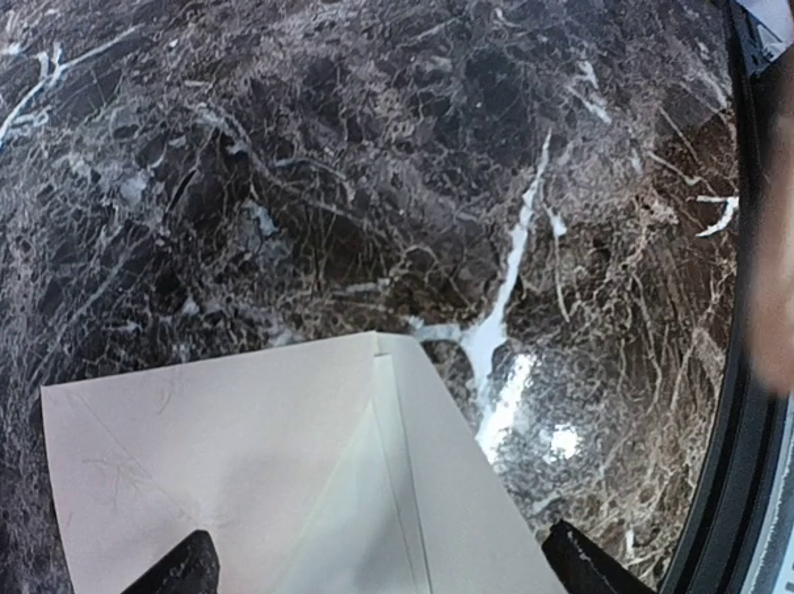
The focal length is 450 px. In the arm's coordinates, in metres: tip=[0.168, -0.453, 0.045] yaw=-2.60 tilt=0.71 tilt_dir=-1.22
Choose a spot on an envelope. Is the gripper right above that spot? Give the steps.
Envelope: at (326, 459)
Going straight down, the gripper lands at: (364, 530)
Error right in the image ≈ -0.011 m
Error up in the image ≈ 0.022 m
Image right, in the arm's axes = (cos(yaw), sin(yaw)) = (cos(-2.60), sin(-2.60)) = (-0.857, -0.516)
Image up, in the arm's axes = (-sin(yaw), cos(yaw)) = (0.516, -0.857)
Move = error right · image right + error up · image up = -0.011 · (-0.857, -0.516) + 0.022 · (0.516, -0.857) = (0.021, -0.013) m
New position = tip + move = (0.168, -0.453) + (0.021, -0.013) = (0.189, -0.466) m
Distance to move = √(0.021² + (-0.013)²) = 0.025 m
Lined up (within 0.02 m)? 0.025 ≥ 0.02, so no
